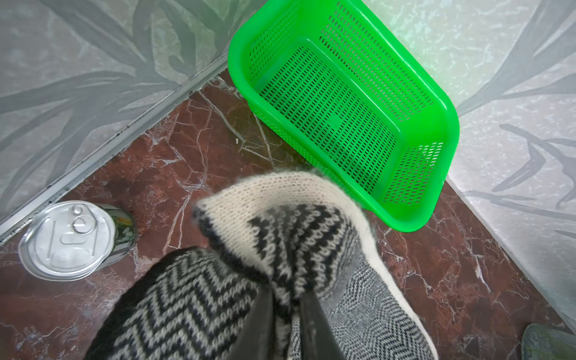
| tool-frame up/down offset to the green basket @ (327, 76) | 0.08 metres up |
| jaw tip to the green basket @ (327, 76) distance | 0.40 metres |
